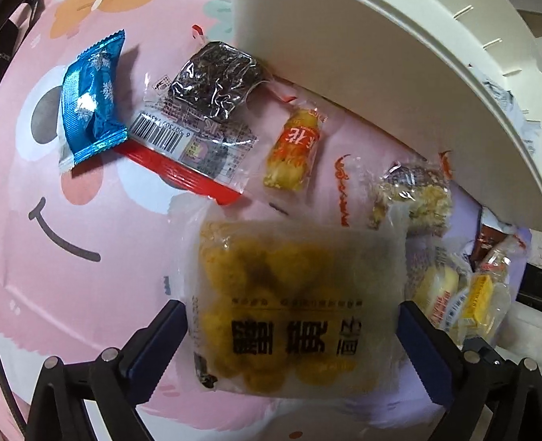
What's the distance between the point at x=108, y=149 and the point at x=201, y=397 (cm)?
Best guess: 17 cm.
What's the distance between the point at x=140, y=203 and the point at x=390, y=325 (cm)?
Best guess: 13 cm.
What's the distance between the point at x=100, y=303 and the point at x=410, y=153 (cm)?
Best guess: 22 cm.
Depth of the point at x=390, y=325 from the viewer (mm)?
Estimated at 90 mm.
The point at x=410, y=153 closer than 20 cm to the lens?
yep
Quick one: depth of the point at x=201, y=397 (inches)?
Looks like 5 in.
